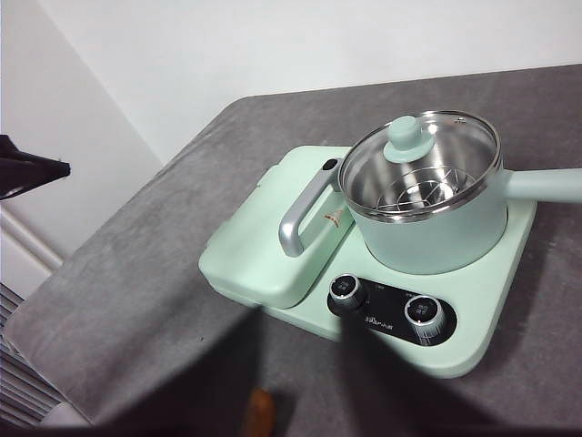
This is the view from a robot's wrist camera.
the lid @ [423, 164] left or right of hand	right
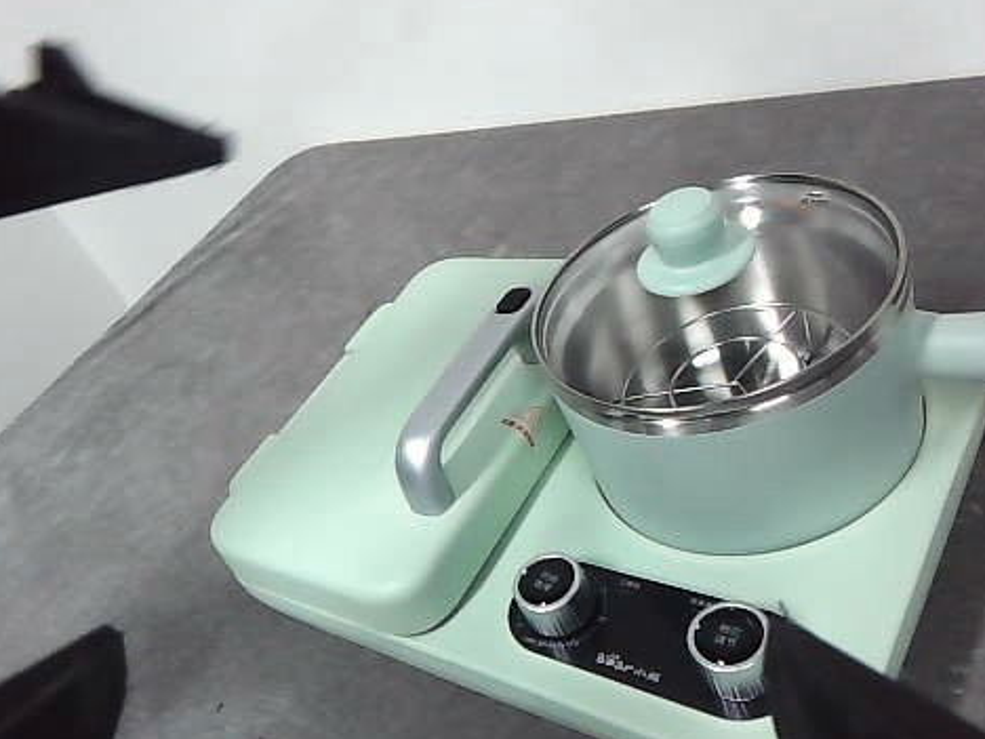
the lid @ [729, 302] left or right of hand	right
